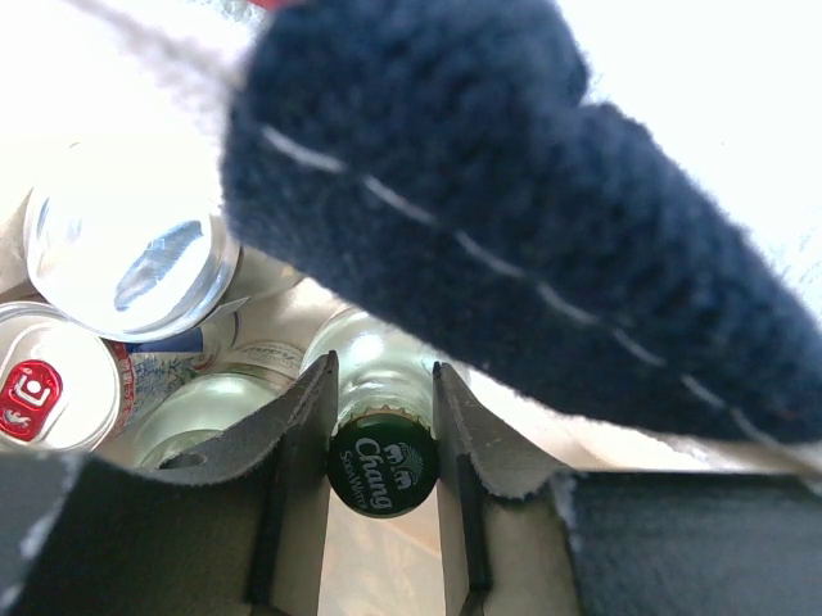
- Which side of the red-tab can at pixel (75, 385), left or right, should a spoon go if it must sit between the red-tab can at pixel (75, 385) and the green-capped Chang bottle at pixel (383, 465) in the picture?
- Right.
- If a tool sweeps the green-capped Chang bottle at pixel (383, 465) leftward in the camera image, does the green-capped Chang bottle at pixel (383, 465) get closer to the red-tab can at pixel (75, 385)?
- Yes.
